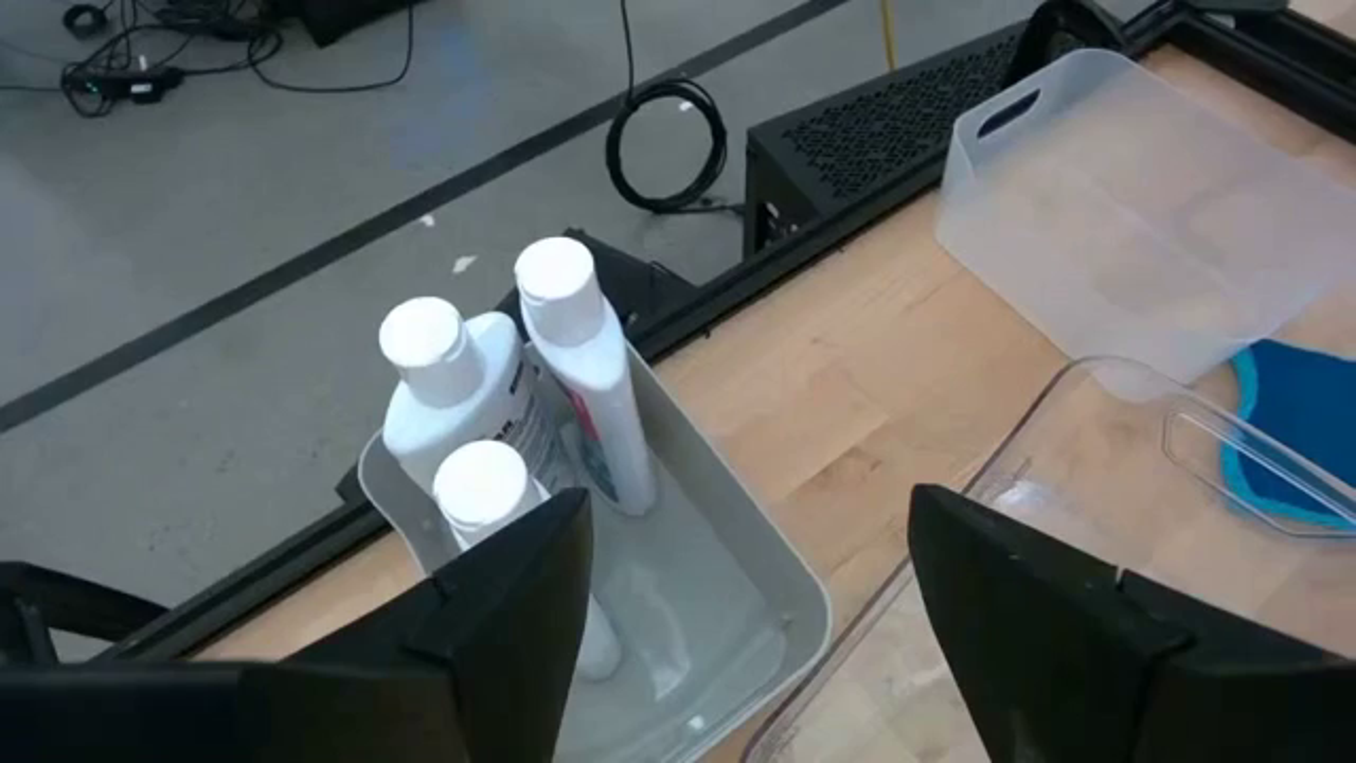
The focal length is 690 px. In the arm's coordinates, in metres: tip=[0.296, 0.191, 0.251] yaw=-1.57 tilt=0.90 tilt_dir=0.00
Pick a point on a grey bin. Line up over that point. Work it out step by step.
Grey bin: at (721, 573)
Where the gripper would land: (704, 710)
Gap right in the image ≈ 0.010 m
Gap up in the image ≈ 0.065 m
Image right, in the arm's axes = (cos(yaw), sin(yaw)) = (cos(-1.57), sin(-1.57)) = (0.001, -1.000)
Image up, in the arm's axes = (-sin(yaw), cos(yaw)) = (1.000, 0.001)
Move = gap right * image right + gap up * image up = 0.010 * (0.001, -1.000) + 0.065 * (1.000, 0.001) = (0.065, -0.010) m
New position = tip + move = (0.296, 0.191) + (0.065, -0.010) = (0.361, 0.181) m
Length of the move = sqrt(0.065^2 + (-0.010)^2) = 0.066 m
Lined up before moving (within 0.02 m)? 0.066 >= 0.02, so no
